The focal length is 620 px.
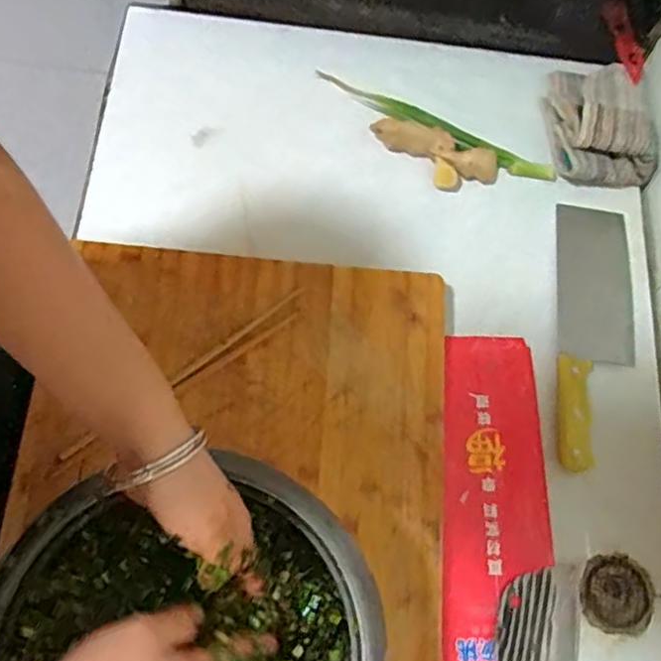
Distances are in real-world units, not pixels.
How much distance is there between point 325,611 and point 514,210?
465 millimetres

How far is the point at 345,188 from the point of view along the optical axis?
0.678m

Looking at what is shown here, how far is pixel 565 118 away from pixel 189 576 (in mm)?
604

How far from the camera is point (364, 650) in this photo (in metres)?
0.397

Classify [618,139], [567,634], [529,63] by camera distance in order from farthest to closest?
[529,63] → [618,139] → [567,634]

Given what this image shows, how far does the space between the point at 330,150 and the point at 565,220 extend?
0.273 metres

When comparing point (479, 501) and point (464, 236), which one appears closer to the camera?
point (479, 501)

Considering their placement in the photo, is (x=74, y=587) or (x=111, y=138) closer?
(x=74, y=587)

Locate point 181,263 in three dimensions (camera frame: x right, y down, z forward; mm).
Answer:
(-145, -65, 599)

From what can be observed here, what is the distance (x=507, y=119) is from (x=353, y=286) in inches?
11.07

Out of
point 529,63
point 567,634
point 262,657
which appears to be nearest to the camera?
point 262,657

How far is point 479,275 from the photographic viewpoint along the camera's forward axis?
65.2cm

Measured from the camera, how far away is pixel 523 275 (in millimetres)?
657

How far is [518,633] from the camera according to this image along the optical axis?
54.0cm

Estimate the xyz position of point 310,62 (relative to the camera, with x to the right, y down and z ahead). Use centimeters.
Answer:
(-2.4, -31.3, 72.2)

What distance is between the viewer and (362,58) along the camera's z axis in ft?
2.420

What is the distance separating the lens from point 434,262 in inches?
25.50

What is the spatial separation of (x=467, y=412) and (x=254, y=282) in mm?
243

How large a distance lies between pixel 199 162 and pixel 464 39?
0.351 meters

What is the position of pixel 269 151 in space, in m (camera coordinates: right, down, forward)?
(-0.068, -0.199, 0.687)

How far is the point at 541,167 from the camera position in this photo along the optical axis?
695 mm

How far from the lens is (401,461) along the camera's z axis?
1.848 ft
